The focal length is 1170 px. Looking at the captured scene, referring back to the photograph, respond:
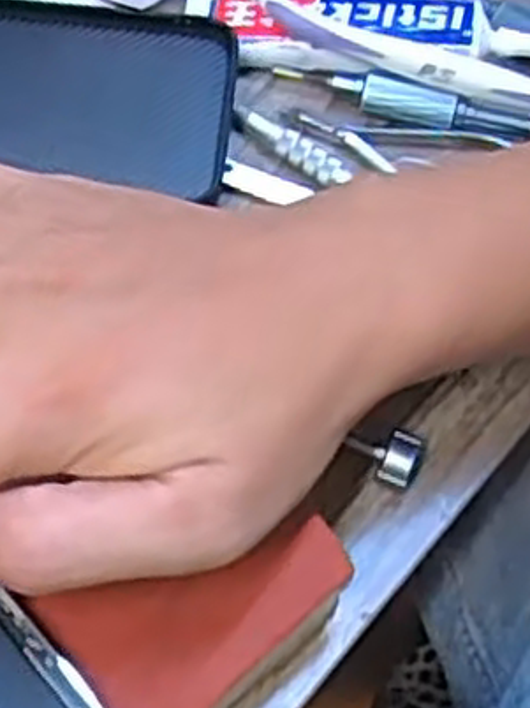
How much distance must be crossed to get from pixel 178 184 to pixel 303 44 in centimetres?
7.1

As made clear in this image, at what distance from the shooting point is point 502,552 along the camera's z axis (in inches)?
22.48

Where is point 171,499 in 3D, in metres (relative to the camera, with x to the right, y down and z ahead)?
(-0.021, 0.032, 0.266)

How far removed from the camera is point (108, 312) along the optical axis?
10.74 inches

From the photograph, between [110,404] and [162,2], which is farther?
[162,2]

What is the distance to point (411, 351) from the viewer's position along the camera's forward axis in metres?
0.31

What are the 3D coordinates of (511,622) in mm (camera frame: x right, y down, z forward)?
(112, 121, 554)

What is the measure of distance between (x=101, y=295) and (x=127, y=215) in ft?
0.10

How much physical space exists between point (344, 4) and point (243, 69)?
0.04 metres

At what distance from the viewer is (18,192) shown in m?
0.29

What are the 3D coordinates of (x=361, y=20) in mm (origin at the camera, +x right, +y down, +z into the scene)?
(36, -125, 430)

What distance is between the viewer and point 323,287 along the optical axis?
296 mm

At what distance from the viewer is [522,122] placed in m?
0.43

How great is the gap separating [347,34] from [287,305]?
0.17 meters

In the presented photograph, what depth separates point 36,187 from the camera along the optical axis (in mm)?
297

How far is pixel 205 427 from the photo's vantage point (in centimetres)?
27.0

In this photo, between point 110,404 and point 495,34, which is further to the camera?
point 495,34

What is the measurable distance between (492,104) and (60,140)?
0.520 ft

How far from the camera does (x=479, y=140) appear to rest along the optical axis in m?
0.43

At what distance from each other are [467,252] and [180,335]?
0.286 feet
